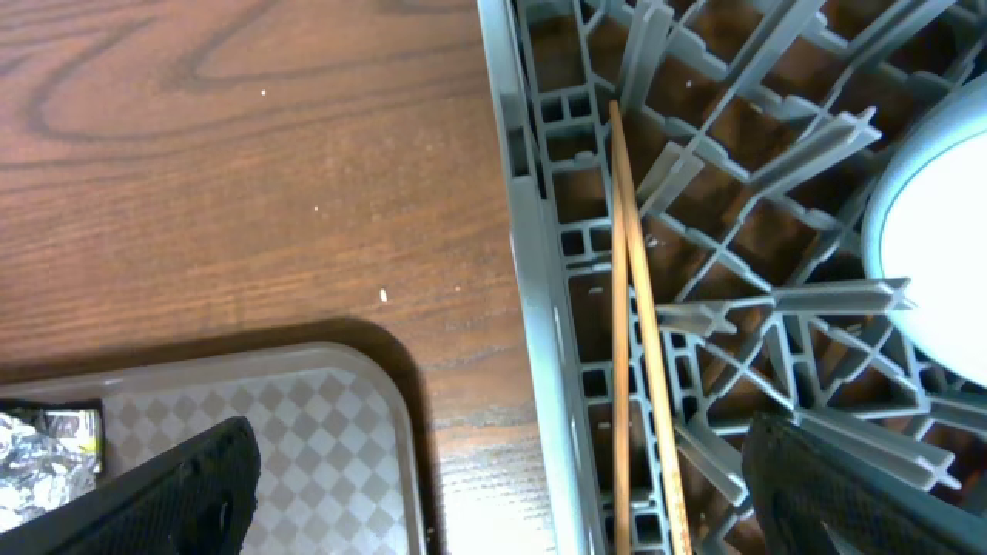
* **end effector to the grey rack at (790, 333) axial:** 5in
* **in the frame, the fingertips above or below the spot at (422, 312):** Below
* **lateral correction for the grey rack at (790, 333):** Right
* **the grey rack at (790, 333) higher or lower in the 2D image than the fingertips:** Higher
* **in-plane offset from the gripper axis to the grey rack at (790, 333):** Right 5in, then down 2in
